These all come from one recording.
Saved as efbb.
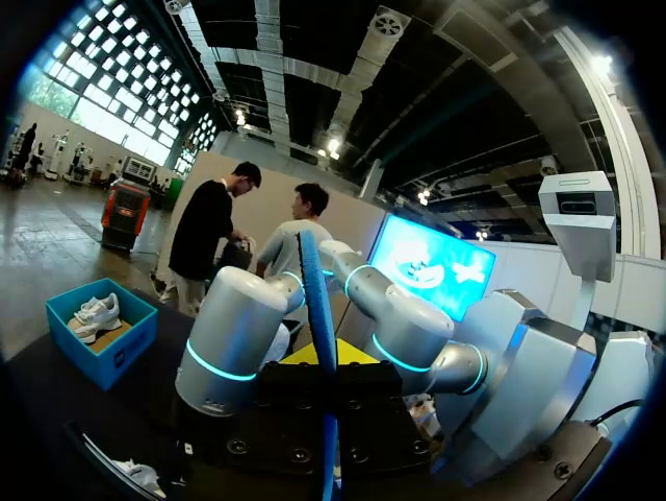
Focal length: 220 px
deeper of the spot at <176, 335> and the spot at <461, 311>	the spot at <461, 311>
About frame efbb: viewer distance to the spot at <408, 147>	5.03 meters
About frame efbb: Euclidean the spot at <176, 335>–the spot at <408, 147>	5.97 meters
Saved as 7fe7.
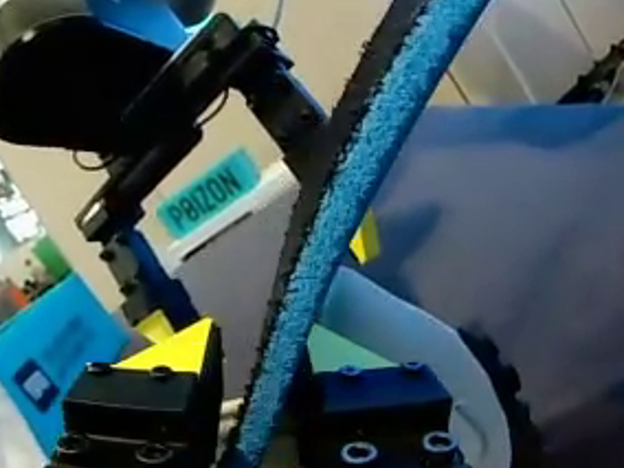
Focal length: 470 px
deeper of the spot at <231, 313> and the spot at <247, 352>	the spot at <231, 313>
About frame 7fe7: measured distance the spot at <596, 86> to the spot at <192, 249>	2.15 meters
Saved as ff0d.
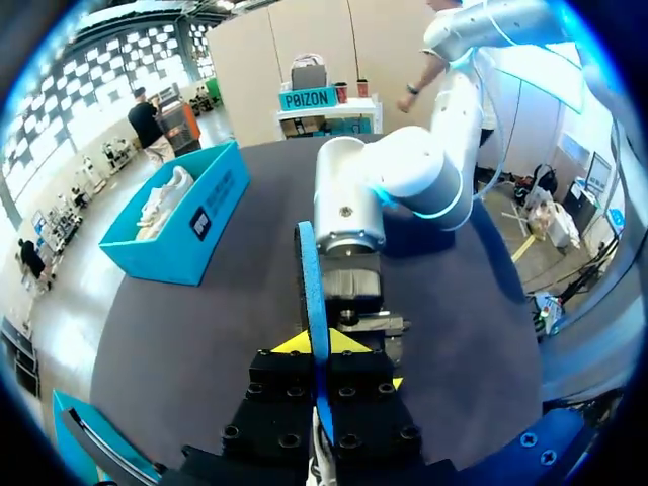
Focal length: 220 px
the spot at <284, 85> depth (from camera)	1.26 meters
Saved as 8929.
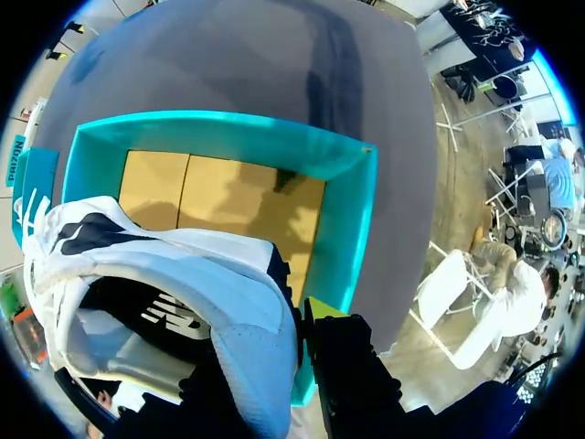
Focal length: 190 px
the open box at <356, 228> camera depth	0.15 meters
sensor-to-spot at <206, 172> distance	0.26 meters
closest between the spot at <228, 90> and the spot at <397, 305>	the spot at <228, 90>
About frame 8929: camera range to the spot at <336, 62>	0.27 meters
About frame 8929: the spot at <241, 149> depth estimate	0.21 meters
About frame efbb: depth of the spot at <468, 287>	1.55 meters
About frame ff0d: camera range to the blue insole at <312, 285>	0.10 meters
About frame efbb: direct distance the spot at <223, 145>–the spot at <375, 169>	5.64 meters
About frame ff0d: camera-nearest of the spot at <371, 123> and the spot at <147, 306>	the spot at <147, 306>
